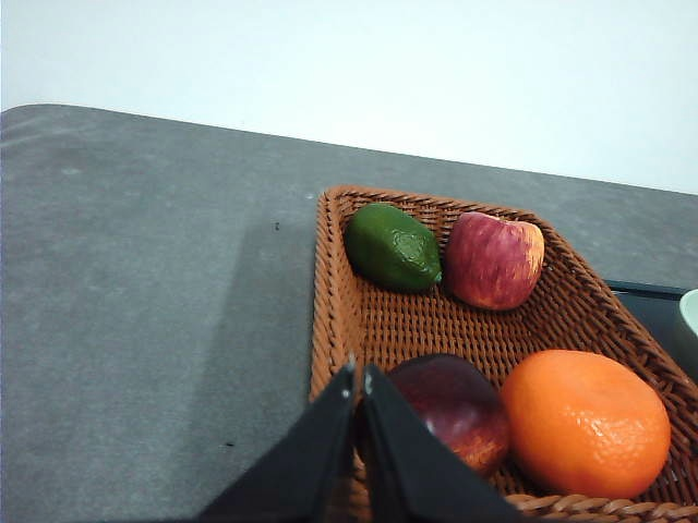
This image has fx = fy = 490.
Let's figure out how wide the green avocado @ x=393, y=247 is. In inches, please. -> The green avocado @ x=393, y=247: about 2.3 in.
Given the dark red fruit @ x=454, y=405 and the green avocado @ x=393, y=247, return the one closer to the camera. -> That's the dark red fruit.
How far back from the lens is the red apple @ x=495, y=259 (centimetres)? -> Depth: 34.3 cm.
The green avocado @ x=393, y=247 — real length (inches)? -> 3.3 in end to end.
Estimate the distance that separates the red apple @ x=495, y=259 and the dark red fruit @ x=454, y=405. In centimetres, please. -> I'd say 15.7 cm.
